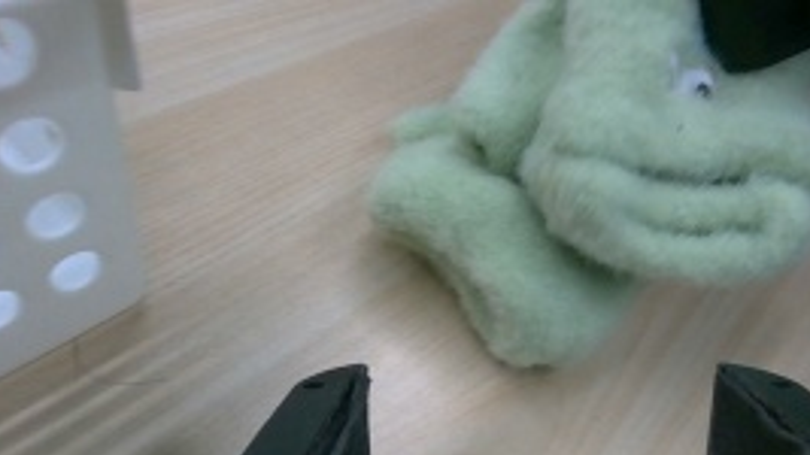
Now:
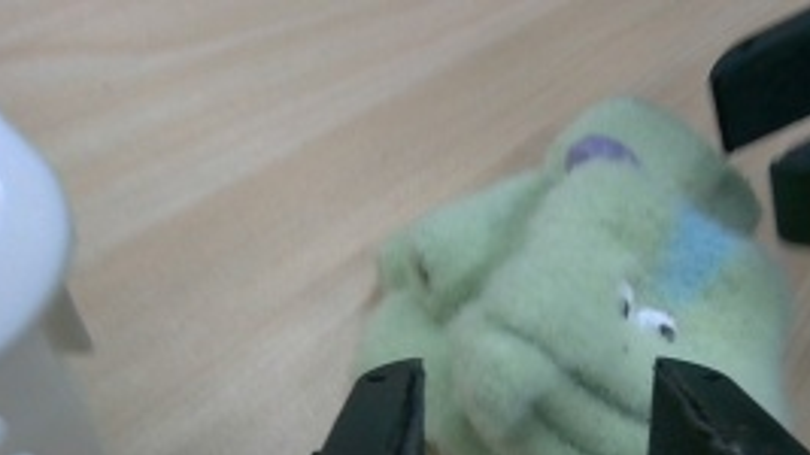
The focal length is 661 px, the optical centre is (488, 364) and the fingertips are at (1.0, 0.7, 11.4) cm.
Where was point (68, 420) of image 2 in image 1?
[112, 175]
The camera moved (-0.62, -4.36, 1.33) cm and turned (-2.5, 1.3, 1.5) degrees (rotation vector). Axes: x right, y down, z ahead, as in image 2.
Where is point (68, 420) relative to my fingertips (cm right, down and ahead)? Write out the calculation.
Same point in image 1: (112, 175)
Lens distortion: small
Without the rotation = (112, 175) rotated by (2.5, -1.3, -1.5) degrees = (81, 151)
Shift in y = 151 - 420 = -269 px
Pixels from centre = 151 - 364 = -213 px
Depth = (focal length * move down - pixels from centre * move ahead) / shift = (661 * (-4.36) - (-213) * 1.33) / (-269) = (-2881.96 - (-283.29)) / (-269) = -2598.67 / (-269) = 9.7 cm
Right of the camera = (x - centre x) * depth / focal length = (68 - 488) * 9.7 / 661 = -6.2 cm
Down from the camera = (y - centre y) * depth / focal length = (420 - 364) * 9.7 / 661 = 0.8 cm
Offset = (right, down, depth) - fingertips = (-6.2, 0.8, 9.7) - (1.0, 0.7, 11.4) = (-7.2, 0.1, -1.7) cm
Between the fingers? no
